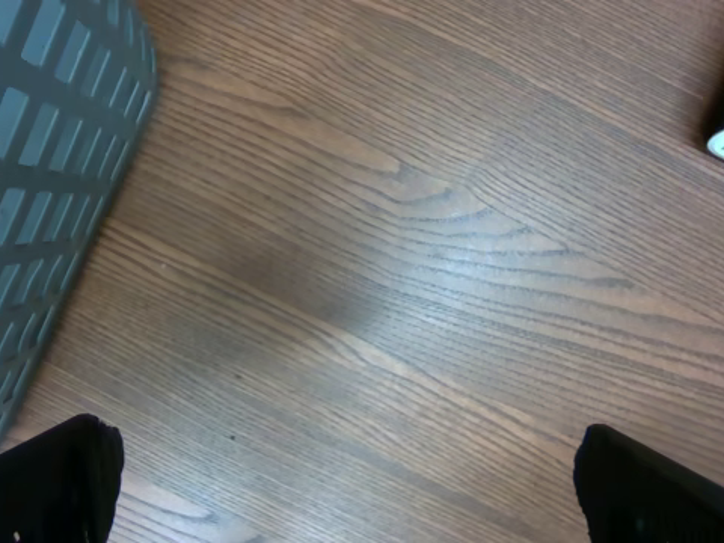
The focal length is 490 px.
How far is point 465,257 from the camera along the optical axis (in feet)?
1.14

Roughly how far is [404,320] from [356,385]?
57 millimetres

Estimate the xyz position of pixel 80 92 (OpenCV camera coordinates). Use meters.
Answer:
(-0.125, -0.080, 0.212)

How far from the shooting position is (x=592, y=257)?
35.1cm

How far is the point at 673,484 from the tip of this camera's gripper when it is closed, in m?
0.06

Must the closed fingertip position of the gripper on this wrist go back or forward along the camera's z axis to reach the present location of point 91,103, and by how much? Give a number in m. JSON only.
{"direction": "forward", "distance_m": 0.131}

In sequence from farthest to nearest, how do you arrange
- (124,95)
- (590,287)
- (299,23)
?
(590,287) > (299,23) > (124,95)

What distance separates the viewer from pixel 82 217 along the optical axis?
27.8cm

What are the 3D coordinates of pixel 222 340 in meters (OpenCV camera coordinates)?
(-0.098, 0.048, 0.340)

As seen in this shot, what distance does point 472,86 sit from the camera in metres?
0.34

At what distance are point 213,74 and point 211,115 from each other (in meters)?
0.03

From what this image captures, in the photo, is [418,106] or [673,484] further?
[418,106]

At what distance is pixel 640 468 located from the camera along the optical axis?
0.255ft

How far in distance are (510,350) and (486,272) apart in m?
0.06

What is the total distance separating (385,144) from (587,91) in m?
0.14

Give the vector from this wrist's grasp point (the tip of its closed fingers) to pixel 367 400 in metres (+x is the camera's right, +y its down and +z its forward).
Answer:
(0.008, 0.058, 0.254)

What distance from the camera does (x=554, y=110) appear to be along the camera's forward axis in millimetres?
343

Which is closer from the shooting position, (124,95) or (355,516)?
(124,95)

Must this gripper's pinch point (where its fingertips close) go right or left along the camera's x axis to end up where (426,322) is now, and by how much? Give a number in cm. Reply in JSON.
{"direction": "right", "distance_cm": 4.9}

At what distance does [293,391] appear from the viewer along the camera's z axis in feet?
1.13

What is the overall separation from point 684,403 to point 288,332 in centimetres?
29.1

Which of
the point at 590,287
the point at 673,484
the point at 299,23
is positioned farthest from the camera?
the point at 590,287

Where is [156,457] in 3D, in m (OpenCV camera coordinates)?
(-0.148, 0.134, 0.344)

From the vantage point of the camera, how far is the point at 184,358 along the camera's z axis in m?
0.34

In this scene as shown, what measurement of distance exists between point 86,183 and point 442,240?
225 millimetres

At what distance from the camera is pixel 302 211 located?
338 mm
